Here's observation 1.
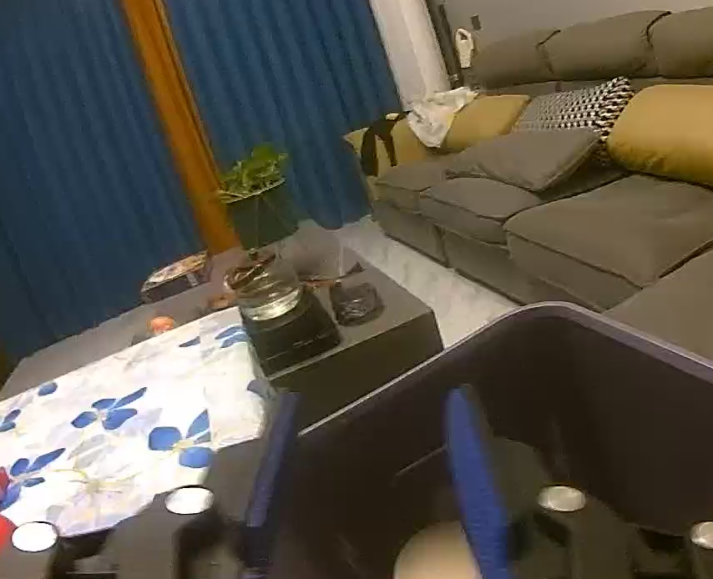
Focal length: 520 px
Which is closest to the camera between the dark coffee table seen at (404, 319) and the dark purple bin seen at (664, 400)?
dark purple bin
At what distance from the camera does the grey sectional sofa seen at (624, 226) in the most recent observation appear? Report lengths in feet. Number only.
3.7
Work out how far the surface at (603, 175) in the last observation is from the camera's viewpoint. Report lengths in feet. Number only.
5.2
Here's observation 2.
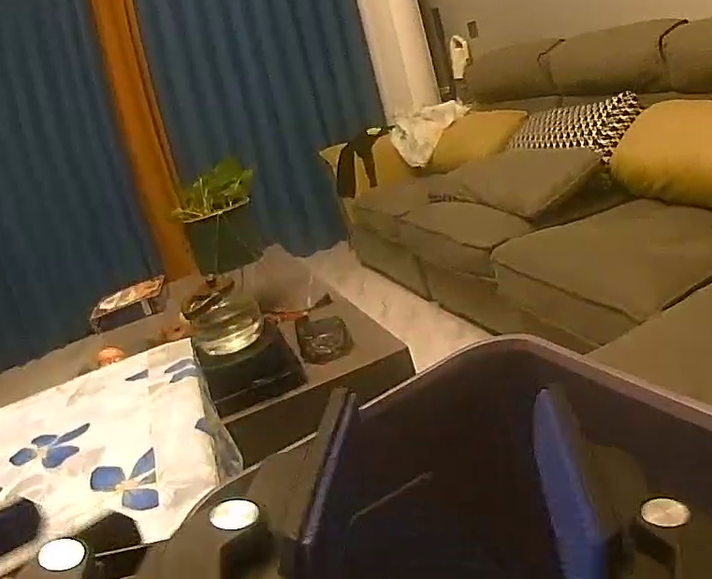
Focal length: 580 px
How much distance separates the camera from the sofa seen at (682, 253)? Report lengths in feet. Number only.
3.6
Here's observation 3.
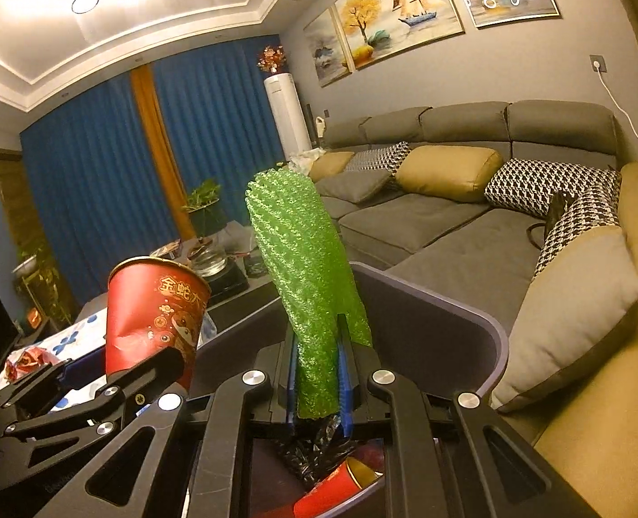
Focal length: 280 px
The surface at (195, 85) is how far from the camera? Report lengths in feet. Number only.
8.5
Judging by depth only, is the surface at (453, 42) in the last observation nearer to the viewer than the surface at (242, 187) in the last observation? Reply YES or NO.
YES.
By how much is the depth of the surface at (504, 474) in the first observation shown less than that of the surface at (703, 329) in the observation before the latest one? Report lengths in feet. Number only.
2.4
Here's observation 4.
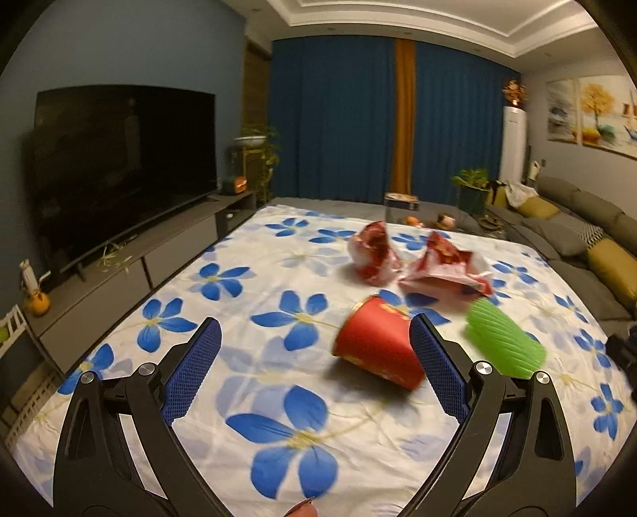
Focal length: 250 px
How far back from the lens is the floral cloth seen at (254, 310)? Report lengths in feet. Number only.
0.9
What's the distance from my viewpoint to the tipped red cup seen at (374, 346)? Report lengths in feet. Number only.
0.6
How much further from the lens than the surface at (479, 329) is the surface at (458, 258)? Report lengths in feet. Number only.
0.3
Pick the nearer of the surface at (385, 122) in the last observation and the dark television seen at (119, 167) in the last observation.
dark television seen at (119, 167) in the last observation
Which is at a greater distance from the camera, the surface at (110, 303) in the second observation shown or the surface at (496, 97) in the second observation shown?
surface at (496, 97) in the second observation shown
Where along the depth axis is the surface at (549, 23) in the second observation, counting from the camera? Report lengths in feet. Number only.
7.7
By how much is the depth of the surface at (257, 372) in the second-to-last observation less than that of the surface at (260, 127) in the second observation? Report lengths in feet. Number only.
10.6
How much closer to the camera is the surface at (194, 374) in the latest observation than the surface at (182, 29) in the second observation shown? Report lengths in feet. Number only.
9.7
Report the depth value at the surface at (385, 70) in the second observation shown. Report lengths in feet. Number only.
10.6
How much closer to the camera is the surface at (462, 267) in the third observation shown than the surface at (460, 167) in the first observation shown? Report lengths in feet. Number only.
4.1
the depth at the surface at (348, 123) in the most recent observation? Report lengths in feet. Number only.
9.3
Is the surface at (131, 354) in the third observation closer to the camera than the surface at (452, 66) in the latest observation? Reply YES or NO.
YES.
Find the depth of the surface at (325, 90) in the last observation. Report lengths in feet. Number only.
8.8
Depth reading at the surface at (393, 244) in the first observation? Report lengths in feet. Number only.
9.1
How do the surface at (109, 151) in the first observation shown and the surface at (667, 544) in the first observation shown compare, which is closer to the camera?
surface at (667, 544) in the first observation shown
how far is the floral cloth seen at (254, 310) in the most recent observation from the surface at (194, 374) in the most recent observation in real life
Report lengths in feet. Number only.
0.7
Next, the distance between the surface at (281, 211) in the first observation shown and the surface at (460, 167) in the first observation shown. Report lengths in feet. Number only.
3.0
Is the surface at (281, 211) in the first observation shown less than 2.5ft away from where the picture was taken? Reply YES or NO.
NO.
